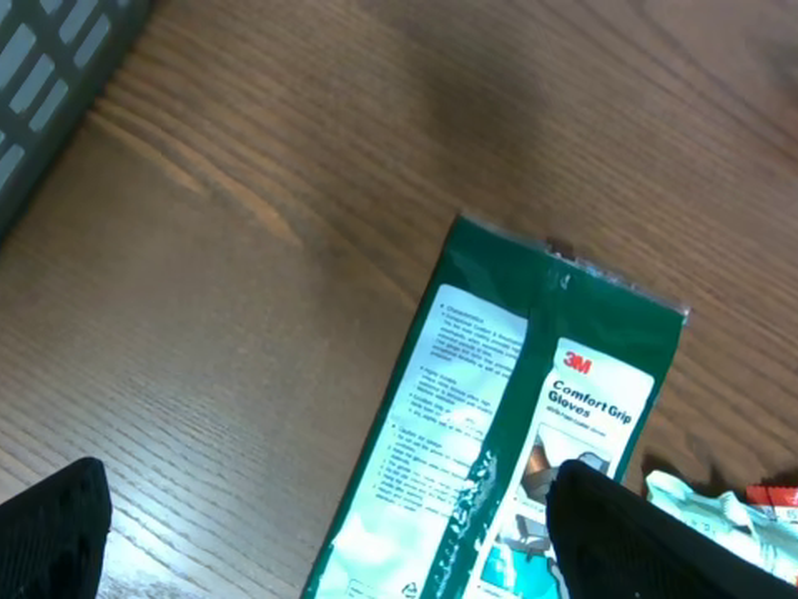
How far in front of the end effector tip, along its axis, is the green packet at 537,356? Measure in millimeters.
174 millimeters.
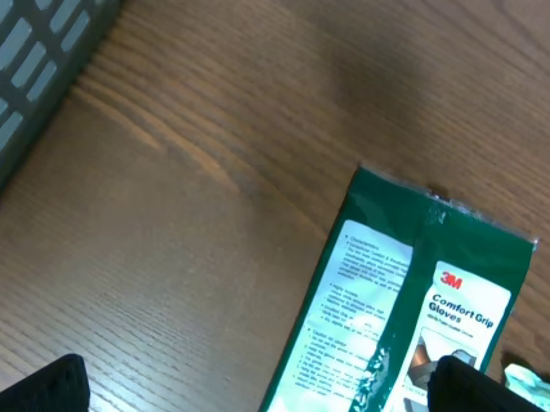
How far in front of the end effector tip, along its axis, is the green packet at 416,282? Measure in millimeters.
171 millimeters.
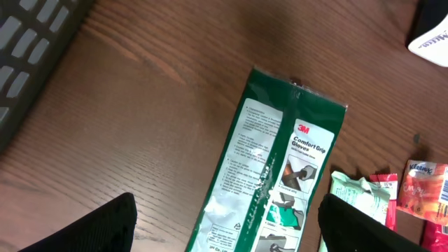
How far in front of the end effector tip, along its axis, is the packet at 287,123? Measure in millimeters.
191 millimeters.
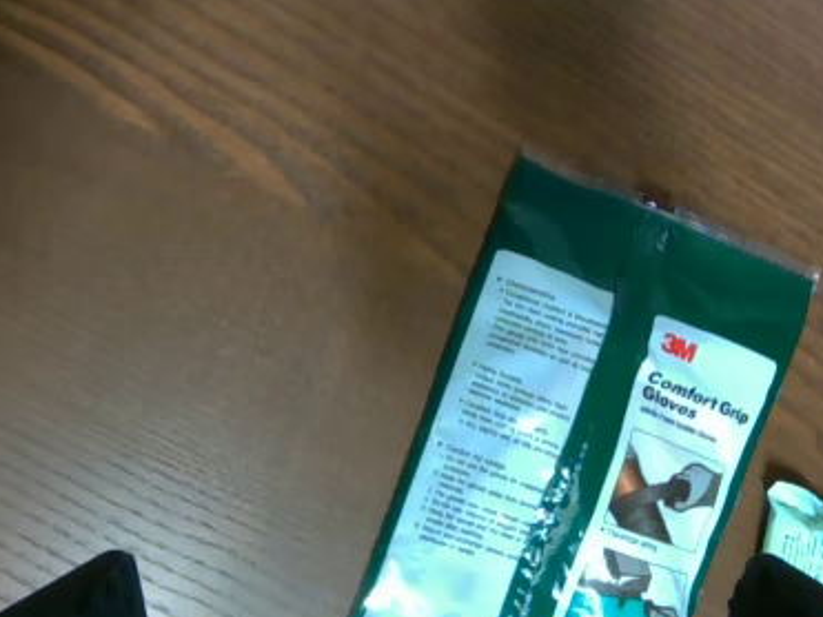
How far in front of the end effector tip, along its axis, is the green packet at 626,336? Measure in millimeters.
189 millimeters.
